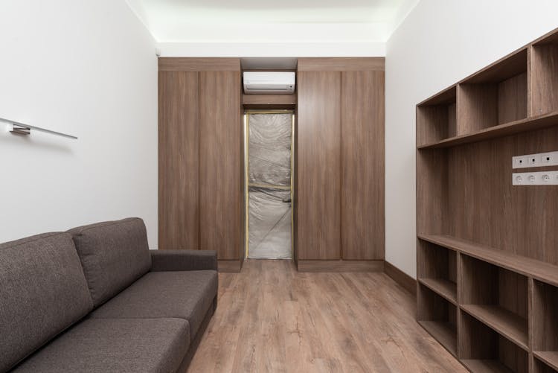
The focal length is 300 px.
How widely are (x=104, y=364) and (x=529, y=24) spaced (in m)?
2.76

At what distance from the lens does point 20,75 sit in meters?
1.71

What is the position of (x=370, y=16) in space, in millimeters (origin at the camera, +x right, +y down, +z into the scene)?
(1191, -2216, 3938)

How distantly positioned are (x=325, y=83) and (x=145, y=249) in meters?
2.95

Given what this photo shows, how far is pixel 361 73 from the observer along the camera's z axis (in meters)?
3.98

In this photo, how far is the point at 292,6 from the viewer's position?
3.70 meters

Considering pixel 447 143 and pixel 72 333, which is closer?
pixel 72 333

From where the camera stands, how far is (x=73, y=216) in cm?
215

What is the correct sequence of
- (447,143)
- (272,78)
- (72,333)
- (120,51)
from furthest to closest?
(272,78), (120,51), (447,143), (72,333)

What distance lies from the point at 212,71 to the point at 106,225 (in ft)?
8.67

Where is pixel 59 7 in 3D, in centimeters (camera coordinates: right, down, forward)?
(-147, -119, 201)

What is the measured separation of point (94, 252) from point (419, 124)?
2498 millimetres

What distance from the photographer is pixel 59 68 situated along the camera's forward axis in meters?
2.01

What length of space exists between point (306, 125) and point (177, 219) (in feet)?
6.86

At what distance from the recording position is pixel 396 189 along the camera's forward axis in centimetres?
359

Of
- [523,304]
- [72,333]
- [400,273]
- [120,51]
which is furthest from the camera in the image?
[400,273]

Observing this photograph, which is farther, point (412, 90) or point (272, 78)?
point (272, 78)

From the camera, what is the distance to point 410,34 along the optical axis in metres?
3.26

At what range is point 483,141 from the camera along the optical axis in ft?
6.89

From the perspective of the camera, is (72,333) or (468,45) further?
(468,45)

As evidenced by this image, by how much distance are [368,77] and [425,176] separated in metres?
2.06

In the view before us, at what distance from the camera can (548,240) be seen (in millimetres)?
1641

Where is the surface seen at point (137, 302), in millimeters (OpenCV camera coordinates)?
(-872, 714, 1854)
